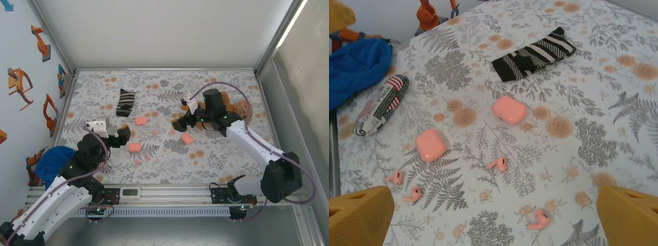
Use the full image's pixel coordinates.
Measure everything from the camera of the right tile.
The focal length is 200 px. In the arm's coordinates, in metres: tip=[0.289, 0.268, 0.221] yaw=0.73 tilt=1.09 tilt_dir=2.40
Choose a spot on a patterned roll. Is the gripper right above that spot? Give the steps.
Patterned roll: at (383, 105)
Where the gripper would land: (524, 240)
Gap right in the image ≈ -0.265 m
Gap up in the image ≈ 0.241 m
Image right, in the arm's axes = (cos(yaw), sin(yaw)) = (cos(0.73), sin(0.73)) = (0.745, 0.667)
Image up, in the arm's axes = (-sin(yaw), cos(yaw)) = (-0.667, 0.745)
Move = gap right × image right + gap up × image up = -0.265 × (0.745, 0.667) + 0.241 × (-0.667, 0.745) = (-0.358, 0.003) m
New position = tip + move = (0.289, 0.268) + (-0.358, 0.003) = (-0.069, 0.271) m
Length of the move = √((-0.358)² + 0.003²) = 0.358 m
Lined up (within 0.02 m)? 0.358 ≥ 0.02, so no
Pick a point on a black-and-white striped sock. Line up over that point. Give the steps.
Black-and-white striped sock: at (534, 53)
Where the gripper would land: (524, 240)
Gap right in the image ≈ 0.053 m
Gap up in the image ≈ 0.343 m
Image right, in the arm's axes = (cos(yaw), sin(yaw)) = (cos(0.73), sin(0.73)) = (0.745, 0.667)
Image up, in the arm's axes = (-sin(yaw), cos(yaw)) = (-0.667, 0.745)
Move = gap right × image right + gap up × image up = 0.053 × (0.745, 0.667) + 0.343 × (-0.667, 0.745) = (-0.189, 0.291) m
New position = tip + move = (0.289, 0.268) + (-0.189, 0.291) = (0.100, 0.559) m
Length of the move = √((-0.189)² + 0.291²) = 0.347 m
Lined up before moving (within 0.02 m)? 0.347 ≥ 0.02, so no
